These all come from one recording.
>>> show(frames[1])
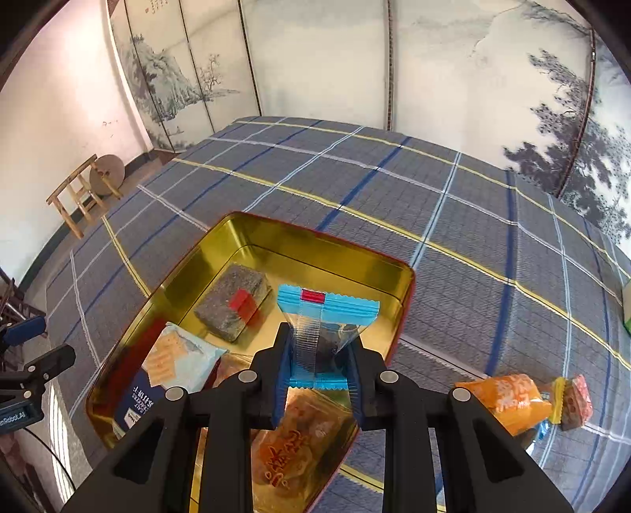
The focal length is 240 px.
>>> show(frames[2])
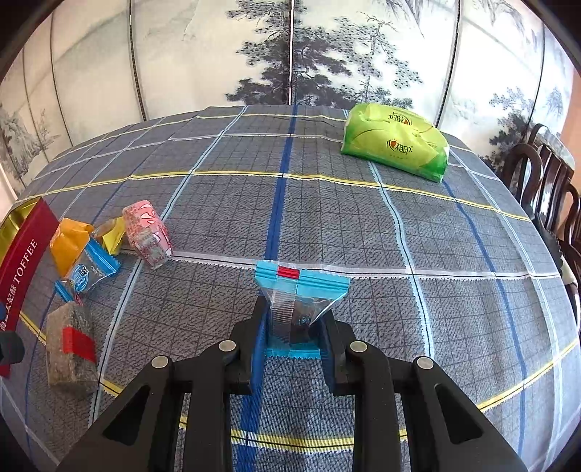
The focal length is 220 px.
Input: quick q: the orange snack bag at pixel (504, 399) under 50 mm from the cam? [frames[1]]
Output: No.
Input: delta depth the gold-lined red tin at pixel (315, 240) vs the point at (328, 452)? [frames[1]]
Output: I'd say 81 mm.
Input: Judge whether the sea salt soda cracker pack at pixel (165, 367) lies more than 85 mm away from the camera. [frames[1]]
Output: Yes.
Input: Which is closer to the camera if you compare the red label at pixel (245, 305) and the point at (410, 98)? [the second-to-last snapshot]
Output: The nearer one is the red label at pixel (245, 305).
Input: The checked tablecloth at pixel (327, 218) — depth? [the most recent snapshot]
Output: It's about 179 mm away.
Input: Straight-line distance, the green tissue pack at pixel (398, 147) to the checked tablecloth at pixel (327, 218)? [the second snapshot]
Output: Somewhere around 135 mm.
